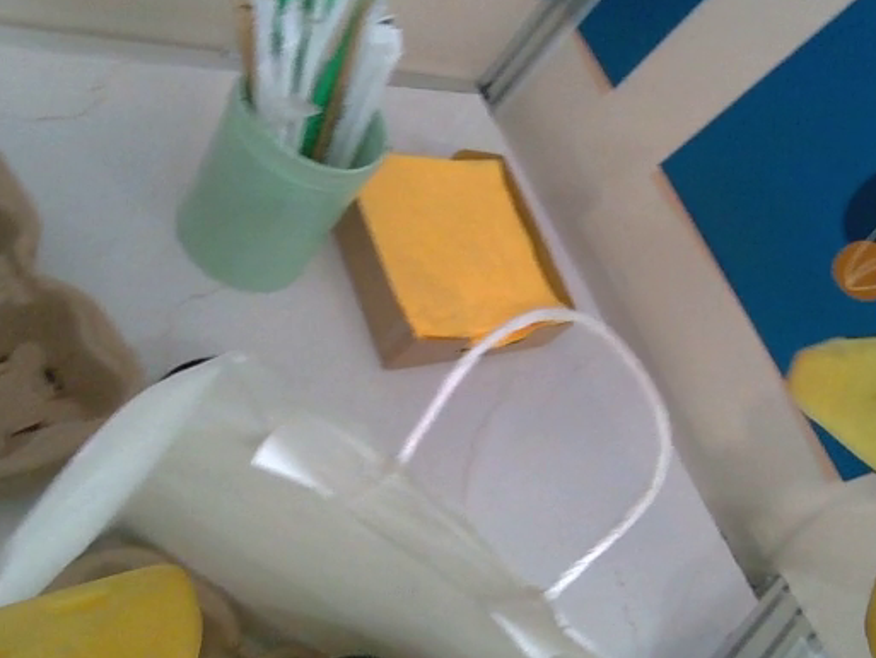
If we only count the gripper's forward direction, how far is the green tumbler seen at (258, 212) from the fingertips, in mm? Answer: 388 mm
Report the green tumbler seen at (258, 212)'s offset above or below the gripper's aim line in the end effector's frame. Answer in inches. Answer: Down: 1.7 in
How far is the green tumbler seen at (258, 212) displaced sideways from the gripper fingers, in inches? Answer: Left: 7.3 in
